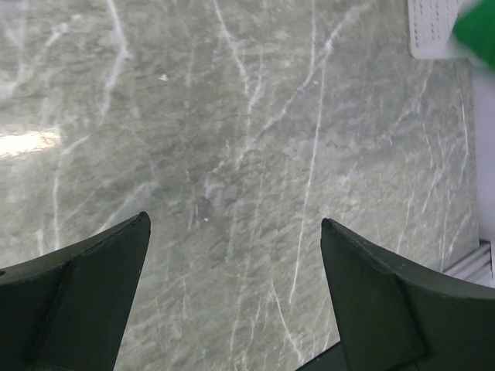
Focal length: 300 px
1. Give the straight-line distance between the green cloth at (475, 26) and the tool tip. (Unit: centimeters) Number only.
20.5
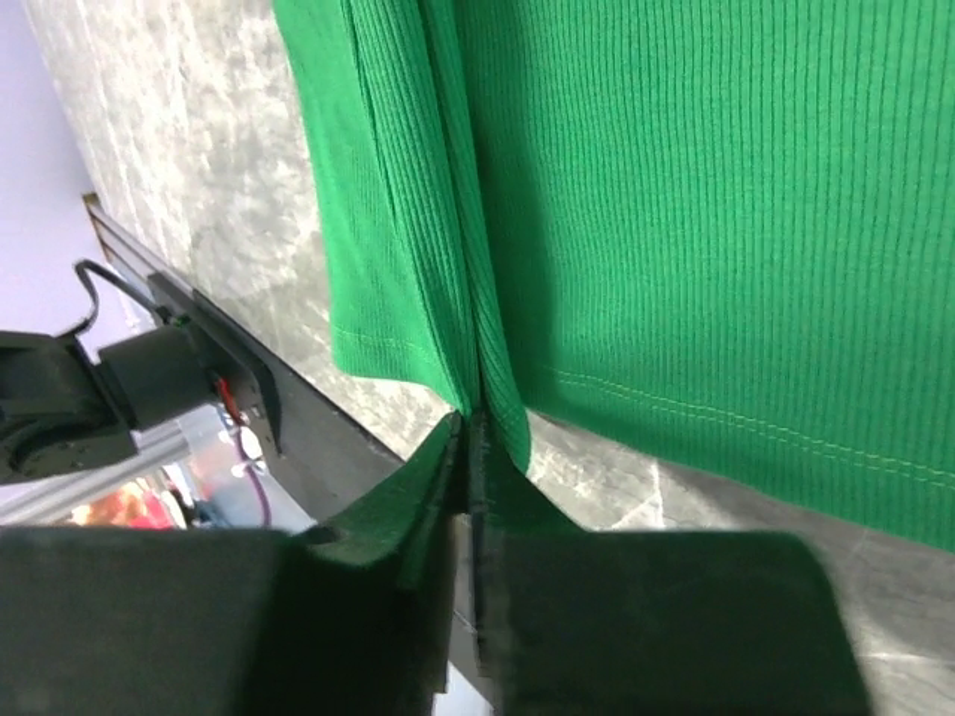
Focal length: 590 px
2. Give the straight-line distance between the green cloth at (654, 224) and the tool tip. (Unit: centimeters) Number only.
6.8
